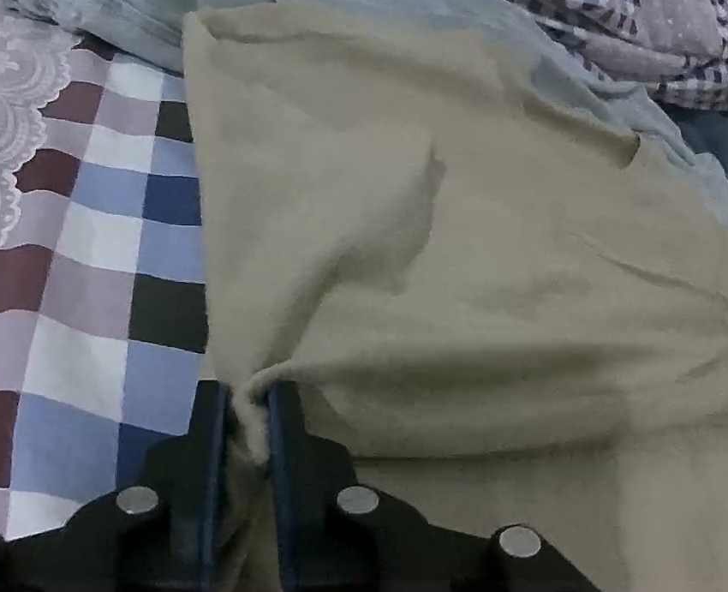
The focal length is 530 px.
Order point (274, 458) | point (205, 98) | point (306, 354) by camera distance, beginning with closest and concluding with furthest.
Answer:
point (274, 458) → point (306, 354) → point (205, 98)

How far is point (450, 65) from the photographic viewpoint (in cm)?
29.1

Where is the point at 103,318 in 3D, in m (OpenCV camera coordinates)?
(-0.069, 0.007, 0.128)

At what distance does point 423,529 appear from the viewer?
74mm

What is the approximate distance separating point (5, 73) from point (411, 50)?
21.1cm

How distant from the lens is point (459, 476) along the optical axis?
6.00 inches

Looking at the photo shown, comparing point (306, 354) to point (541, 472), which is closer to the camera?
point (306, 354)

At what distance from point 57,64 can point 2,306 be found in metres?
0.130

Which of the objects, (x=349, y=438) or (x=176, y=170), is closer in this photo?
(x=349, y=438)

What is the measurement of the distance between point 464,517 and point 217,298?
9.6 centimetres

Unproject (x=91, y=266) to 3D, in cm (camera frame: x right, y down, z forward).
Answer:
(-7.7, -0.8, 13.7)

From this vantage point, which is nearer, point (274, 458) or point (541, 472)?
point (274, 458)

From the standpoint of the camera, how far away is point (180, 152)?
18.5 cm

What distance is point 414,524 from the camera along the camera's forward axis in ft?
0.247

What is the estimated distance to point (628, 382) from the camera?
205 millimetres

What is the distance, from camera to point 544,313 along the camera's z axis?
20.7 centimetres

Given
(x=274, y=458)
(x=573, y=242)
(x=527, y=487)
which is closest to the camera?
(x=274, y=458)

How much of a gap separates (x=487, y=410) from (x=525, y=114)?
0.732 feet

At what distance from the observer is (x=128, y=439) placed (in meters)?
0.112

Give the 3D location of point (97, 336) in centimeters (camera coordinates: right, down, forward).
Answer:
(-6.8, 1.1, 12.4)

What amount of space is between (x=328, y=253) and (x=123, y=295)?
60 mm

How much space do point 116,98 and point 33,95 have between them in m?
0.035

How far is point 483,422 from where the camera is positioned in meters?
0.157
